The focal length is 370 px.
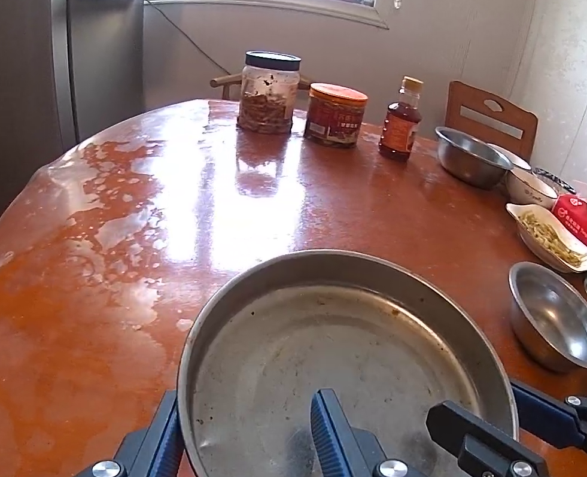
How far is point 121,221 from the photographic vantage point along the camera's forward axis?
13.88 inches

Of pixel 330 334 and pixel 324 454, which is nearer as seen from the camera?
pixel 324 454

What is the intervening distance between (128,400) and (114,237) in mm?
182

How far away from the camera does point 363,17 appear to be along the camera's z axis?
4.052 ft

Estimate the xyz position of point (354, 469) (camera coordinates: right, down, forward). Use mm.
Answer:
(16, 53, 73)

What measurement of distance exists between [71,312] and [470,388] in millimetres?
277

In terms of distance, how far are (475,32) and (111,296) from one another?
1.641 metres

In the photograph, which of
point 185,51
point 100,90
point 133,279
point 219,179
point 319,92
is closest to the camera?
point 133,279

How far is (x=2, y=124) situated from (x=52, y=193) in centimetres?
63.8

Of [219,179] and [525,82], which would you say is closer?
[219,179]

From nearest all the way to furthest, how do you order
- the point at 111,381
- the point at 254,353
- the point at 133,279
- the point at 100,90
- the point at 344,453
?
1. the point at 344,453
2. the point at 254,353
3. the point at 111,381
4. the point at 133,279
5. the point at 100,90

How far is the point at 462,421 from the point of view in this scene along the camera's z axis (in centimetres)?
11.3

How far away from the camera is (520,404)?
0.425 ft

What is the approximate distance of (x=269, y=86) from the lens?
0.577 m

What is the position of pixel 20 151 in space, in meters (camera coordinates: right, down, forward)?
(-0.719, -0.274, 0.775)

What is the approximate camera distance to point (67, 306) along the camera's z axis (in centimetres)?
25.0

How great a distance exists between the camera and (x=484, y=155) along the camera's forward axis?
675mm

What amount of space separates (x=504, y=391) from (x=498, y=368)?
1.1cm

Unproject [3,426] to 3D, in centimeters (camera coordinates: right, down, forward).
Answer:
(-18.6, 11.3, 15.6)

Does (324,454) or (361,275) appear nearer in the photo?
(324,454)

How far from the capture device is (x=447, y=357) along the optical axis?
160mm

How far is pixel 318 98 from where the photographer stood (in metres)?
0.592
